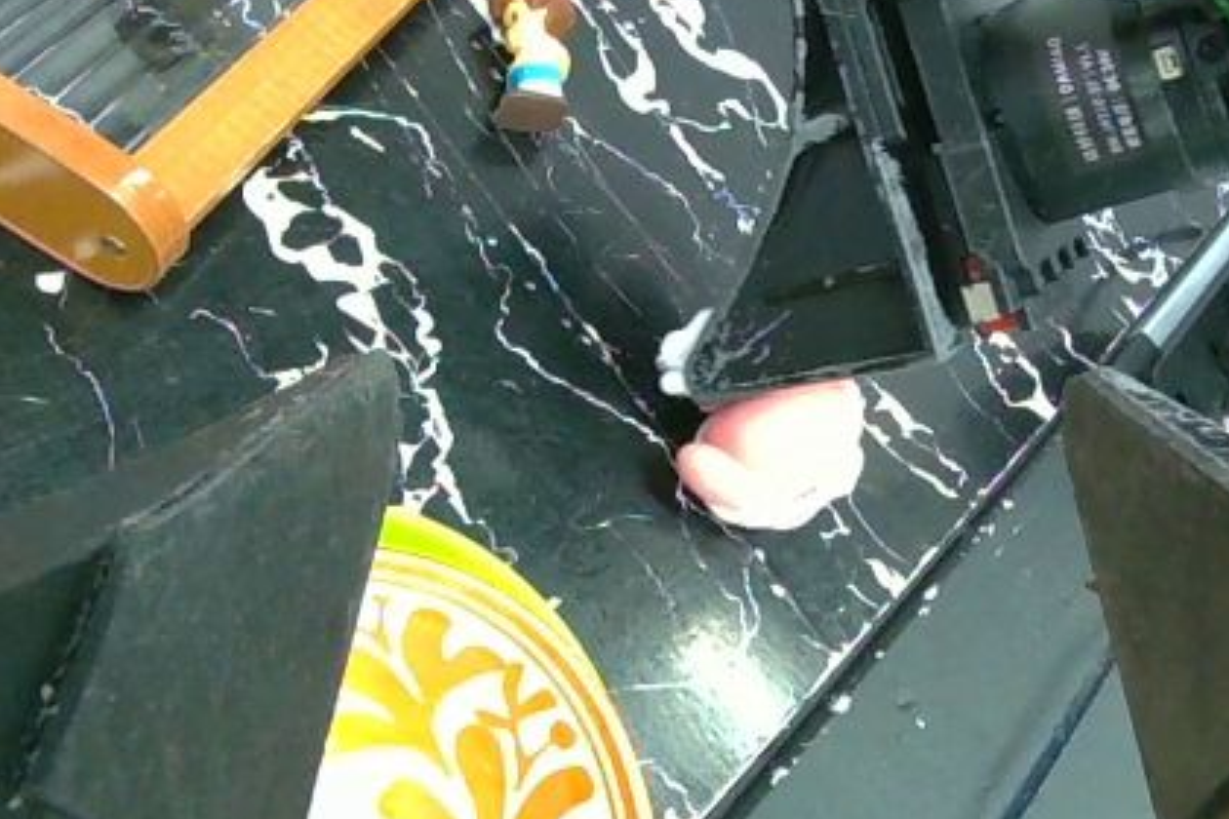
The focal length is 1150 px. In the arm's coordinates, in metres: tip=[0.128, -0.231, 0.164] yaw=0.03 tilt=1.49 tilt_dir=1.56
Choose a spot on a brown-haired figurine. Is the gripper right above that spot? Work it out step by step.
Brown-haired figurine: at (534, 16)
Going straight down, the gripper lands at: (492, 595)
Offset right in the image ≈ -0.001 m
Offset up in the image ≈ 0.193 m
Image right, in the arm's axes = (cos(yaw), sin(yaw)) = (cos(0.03), sin(0.03)) = (1.000, 0.030)
Image up, in the arm's axes = (-sin(yaw), cos(yaw)) = (-0.030, 1.000)
Move = offset right * image right + offset up * image up = -0.001 * (1.000, 0.030) + 0.193 * (-0.030, 1.000) = (-0.007, 0.193) m
Target = tip + move = (0.128, -0.231) + (-0.007, 0.193) = (0.121, -0.038) m
Distance to move = sqrt((-0.007)^2 + 0.193^2) = 0.193 m
Lined up (within 0.02 m)? 0.193 >= 0.02, so no
